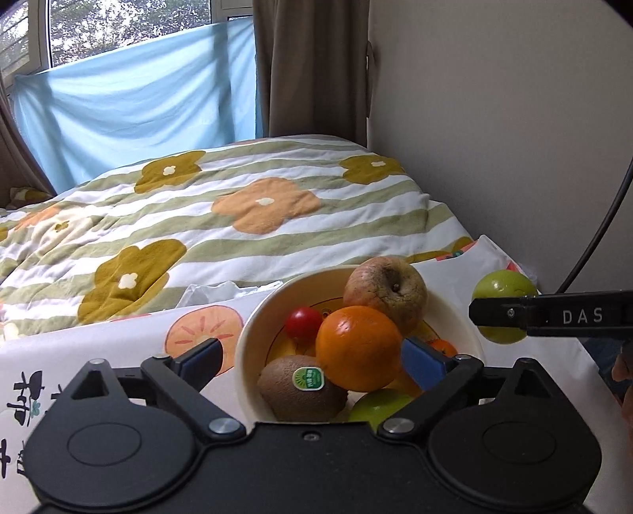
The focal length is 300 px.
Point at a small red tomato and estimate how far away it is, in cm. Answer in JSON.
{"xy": [304, 324], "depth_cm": 24.3}
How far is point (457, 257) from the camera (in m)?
0.35
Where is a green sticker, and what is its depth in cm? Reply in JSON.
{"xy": [303, 385], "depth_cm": 18.7}
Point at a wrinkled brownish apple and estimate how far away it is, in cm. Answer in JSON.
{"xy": [386, 291], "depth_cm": 22.1}
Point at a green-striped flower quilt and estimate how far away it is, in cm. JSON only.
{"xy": [237, 206], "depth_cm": 76.6}
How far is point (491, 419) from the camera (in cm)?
5.7
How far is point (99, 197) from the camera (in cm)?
85.1
